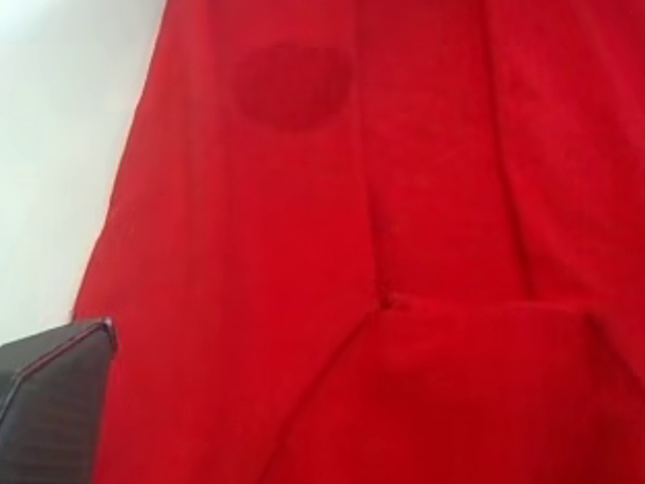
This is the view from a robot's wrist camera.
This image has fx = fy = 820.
The surface at (476, 205) lies at a distance from the surface at (36, 414) of about 15.3 cm.
The surface at (381, 89) lies at roughly 23.7 cm from the camera.
Weighing the surface at (300, 402) against the surface at (476, 205) for camera distance, the nearer is the surface at (300, 402).
The estimated depth of the surface at (36, 414) from the camera is 7.3 cm.
Of the surface at (195, 383) and the surface at (373, 17), the one nearer the lens is the surface at (195, 383).
The distance from the camera to the surface at (269, 176) is 21.6 cm.
The real-world distance between the surface at (269, 176) and the surface at (300, 402) is approximately 6.8 cm.
From the surface at (195, 383) to the surface at (381, 89) it is 10.6 cm.
